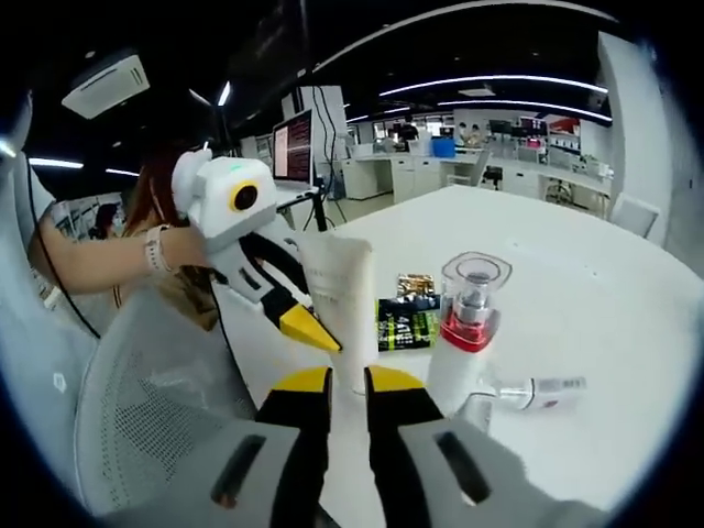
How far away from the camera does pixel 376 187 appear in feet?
12.583

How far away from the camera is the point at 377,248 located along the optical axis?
1.780ft

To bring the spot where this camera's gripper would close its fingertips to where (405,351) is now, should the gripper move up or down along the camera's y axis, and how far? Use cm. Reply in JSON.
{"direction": "down", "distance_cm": 5.5}

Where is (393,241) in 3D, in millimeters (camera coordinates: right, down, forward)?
(106, -55, 562)

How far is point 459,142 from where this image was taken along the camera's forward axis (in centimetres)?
445.2

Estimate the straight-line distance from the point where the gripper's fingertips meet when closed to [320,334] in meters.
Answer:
0.049

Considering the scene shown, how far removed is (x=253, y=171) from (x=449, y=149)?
3.005 metres

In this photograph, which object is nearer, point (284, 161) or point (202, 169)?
point (202, 169)

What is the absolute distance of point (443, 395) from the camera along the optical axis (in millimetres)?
159

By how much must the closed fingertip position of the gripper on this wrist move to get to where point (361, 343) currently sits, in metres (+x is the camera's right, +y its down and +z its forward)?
(-0.003, 0.003, 0.036)

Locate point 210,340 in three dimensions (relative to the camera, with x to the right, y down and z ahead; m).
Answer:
(-0.212, 0.117, 0.294)

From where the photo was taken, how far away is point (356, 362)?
0.171 m

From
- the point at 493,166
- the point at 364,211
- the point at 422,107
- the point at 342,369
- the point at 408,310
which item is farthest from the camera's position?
the point at 422,107

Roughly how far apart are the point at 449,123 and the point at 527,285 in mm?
6073

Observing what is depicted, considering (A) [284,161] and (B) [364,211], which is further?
(B) [364,211]

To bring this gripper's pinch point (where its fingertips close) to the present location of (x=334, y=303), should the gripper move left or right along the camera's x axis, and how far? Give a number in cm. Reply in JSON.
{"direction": "left", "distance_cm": 2.2}

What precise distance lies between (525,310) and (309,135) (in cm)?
64.1

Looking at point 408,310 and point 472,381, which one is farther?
point 408,310

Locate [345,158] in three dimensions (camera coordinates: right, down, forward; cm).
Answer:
(-6.9, -182.7, 374.7)

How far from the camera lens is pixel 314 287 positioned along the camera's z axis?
0.165m

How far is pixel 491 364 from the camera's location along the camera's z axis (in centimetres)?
22.2

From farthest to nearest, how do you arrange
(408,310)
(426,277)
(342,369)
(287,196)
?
(287,196)
(426,277)
(408,310)
(342,369)

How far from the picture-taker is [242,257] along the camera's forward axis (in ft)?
0.599

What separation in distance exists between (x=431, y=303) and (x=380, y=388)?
0.277 metres

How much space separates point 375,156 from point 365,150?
20.35 inches

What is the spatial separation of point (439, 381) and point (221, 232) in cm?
20.9

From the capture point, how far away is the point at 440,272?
0.414 m
